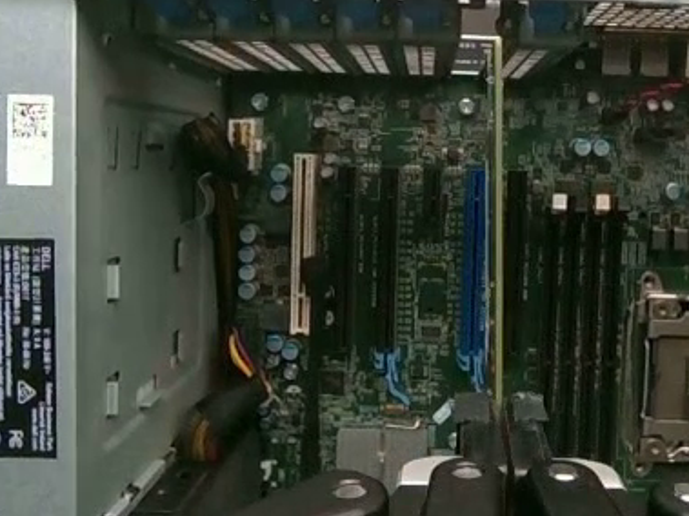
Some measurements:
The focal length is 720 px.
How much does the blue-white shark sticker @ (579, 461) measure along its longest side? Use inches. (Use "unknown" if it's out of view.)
unknown
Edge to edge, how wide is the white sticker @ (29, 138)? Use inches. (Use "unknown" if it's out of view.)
roughly 0.5 inches
